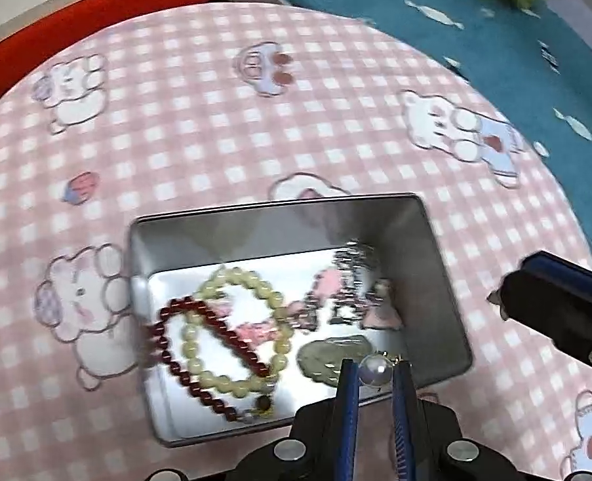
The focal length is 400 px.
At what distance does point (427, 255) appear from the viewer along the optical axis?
195 mm

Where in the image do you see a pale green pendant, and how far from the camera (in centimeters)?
(325, 358), 21.5 centimeters

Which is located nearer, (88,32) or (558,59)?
(88,32)

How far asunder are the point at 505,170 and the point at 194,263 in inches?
10.54

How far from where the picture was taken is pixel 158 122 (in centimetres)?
26.4

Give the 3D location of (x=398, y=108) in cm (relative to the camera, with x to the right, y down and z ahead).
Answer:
(8.2, -11.2, 31.8)

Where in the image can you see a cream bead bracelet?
(243, 283)

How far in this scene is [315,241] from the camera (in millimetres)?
230

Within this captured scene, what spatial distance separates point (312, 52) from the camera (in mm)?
325

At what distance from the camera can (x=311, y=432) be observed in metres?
0.09

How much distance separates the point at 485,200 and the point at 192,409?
260 mm

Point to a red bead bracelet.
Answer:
[177,322]

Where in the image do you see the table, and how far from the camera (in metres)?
[243,145], 0.270 metres

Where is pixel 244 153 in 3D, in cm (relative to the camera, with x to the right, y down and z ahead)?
(-3.6, -5.8, 26.7)

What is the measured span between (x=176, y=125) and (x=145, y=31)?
0.12 metres

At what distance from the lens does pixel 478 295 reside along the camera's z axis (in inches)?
10.12

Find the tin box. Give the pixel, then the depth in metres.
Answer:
(440,270), 0.185 metres

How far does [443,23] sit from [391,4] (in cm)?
15.2

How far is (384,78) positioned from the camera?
1.082ft

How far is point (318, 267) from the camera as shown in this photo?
241 millimetres

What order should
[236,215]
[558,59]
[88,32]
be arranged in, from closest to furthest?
1. [236,215]
2. [88,32]
3. [558,59]

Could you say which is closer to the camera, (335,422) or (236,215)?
(335,422)

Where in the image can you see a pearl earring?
[377,373]
